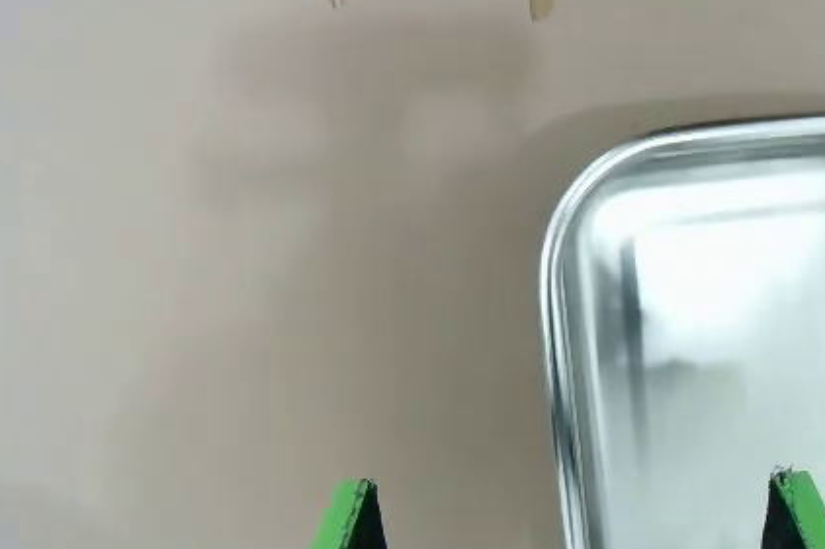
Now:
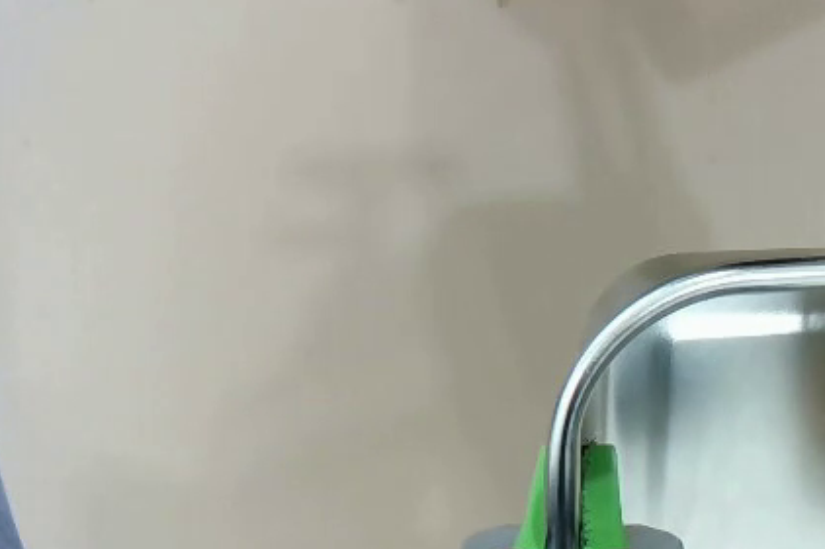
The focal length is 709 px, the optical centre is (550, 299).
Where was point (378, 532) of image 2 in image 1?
out of view
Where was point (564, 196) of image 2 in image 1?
[643, 379]
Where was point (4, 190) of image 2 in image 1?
out of view
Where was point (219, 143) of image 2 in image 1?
[39, 259]
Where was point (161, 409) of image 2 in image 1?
out of view
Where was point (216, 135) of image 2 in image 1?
[32, 245]
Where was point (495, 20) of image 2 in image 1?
[526, 36]
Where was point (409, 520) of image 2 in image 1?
out of view
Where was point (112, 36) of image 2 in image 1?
out of view
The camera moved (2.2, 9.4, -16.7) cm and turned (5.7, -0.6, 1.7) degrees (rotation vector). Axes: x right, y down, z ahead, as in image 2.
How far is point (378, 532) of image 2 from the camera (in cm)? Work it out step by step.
In image 1: out of view, so can't triangulate
Estimated depth ≈ 38.5 cm
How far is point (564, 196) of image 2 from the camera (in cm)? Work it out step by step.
In image 1: (643, 379)
Lens distortion: small
With the camera's turn undone = (643, 379) rotated by (-5.7, 0.6, -1.7) degrees = (656, 449)
Shift in y = 449 - 196 = 253 px
Pixels from centre = 449 - 299 = 150 px
Depth = (focal length · move down - pixels from centre · move ahead) / shift = (709 · 9.4 - 150 · (-16.7)) / 253 = (6664.6 - (-2505)) / 253 = 9169.6 / 253 = 36.2 cm
